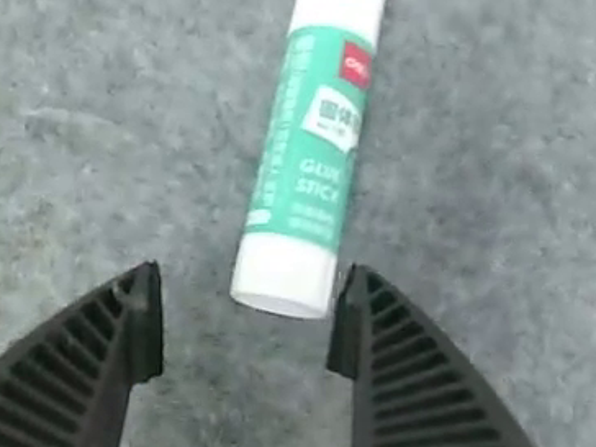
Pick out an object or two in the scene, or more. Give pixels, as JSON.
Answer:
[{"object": "glue stick", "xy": [315, 125]}]

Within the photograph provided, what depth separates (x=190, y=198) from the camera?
0.563 ft

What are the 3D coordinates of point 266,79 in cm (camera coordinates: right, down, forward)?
(-0.8, -3.7, 18.6)

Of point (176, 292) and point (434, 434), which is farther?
point (176, 292)

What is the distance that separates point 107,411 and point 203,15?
0.11 metres

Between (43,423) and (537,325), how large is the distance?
146 mm

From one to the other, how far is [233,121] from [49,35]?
0.160ft

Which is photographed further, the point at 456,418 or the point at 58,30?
the point at 58,30

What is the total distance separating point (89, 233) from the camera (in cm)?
16.1

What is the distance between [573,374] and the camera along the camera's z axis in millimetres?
205

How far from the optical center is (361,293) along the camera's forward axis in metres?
0.13

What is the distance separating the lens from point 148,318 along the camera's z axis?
12.2cm

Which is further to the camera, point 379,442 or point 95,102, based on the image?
point 95,102

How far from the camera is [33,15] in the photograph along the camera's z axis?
16.9 centimetres

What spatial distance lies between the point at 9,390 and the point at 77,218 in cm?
6.8

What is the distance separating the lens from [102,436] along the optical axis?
0.10 meters

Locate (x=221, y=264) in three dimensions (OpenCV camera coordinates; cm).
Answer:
(-1.7, 0.9, 16.9)

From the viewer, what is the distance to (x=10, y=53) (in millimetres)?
164
